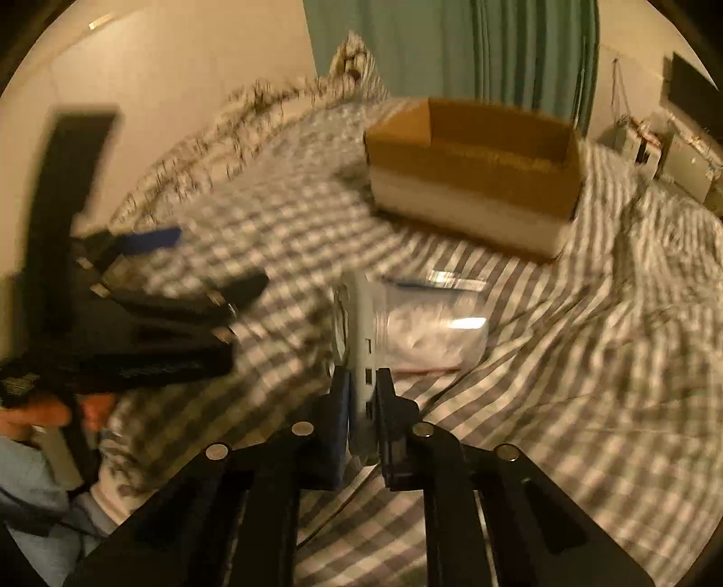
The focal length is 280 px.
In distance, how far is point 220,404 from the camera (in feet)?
0.458

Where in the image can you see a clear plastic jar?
(420, 334)

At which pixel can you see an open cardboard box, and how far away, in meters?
(475, 172), 0.206 meters

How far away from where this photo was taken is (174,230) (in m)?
0.179

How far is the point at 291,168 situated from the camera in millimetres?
300

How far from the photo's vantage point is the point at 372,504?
11.9cm

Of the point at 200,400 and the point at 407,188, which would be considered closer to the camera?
the point at 200,400

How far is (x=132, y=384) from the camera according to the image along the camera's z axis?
3.13 inches

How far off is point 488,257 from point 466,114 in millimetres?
228

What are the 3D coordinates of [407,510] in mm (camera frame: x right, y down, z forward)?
(23, 106, 111)

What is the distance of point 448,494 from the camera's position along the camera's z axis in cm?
5.2

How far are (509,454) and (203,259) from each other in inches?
8.41

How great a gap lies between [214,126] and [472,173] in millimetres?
535

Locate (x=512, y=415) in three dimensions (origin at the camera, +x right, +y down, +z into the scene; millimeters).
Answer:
(96, 72, 148)

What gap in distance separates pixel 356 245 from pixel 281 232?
7.5 cm

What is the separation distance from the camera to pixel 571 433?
105 millimetres

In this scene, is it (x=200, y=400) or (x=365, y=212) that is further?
(x=365, y=212)

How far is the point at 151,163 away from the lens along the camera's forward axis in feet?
1.210

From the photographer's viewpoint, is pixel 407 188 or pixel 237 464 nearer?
pixel 237 464
